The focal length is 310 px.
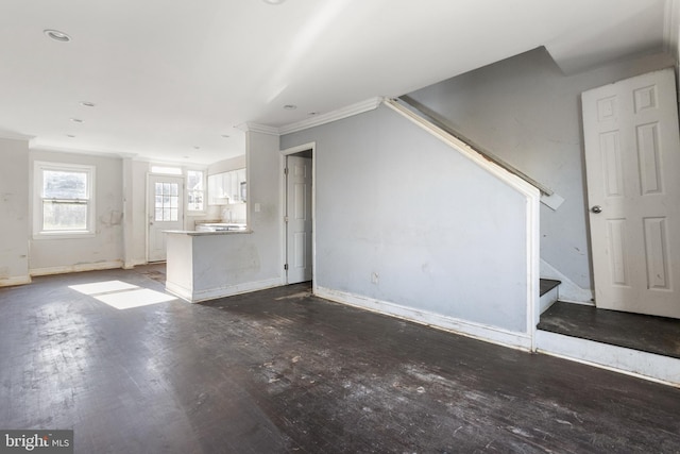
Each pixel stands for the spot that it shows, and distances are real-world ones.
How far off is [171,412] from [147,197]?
661cm

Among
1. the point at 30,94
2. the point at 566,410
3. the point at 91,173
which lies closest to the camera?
the point at 566,410

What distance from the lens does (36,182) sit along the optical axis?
19.1ft

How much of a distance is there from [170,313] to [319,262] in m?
1.88

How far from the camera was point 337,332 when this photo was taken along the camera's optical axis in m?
2.94

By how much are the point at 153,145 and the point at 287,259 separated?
3494mm

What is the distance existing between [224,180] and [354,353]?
611cm

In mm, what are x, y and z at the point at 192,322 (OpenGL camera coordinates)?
(-1529, -994, -3217)

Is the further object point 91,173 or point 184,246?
point 91,173

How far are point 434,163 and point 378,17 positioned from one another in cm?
144

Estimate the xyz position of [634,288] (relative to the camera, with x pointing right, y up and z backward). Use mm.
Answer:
(2553, -534, -2680)

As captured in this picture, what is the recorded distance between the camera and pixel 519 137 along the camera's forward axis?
11.3ft

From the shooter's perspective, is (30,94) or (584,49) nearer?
(584,49)

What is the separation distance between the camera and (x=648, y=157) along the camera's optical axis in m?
2.60

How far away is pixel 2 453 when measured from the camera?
1.46m

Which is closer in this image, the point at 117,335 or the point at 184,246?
the point at 117,335

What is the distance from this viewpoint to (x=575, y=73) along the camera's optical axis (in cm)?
305

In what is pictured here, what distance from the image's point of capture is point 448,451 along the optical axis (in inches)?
56.2

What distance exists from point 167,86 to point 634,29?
4.02 m

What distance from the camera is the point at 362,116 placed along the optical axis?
3713 mm

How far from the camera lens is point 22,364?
233cm

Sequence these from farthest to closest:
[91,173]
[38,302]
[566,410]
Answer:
1. [91,173]
2. [38,302]
3. [566,410]

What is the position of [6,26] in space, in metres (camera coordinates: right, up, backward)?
(-2.30, 1.39, -2.14)
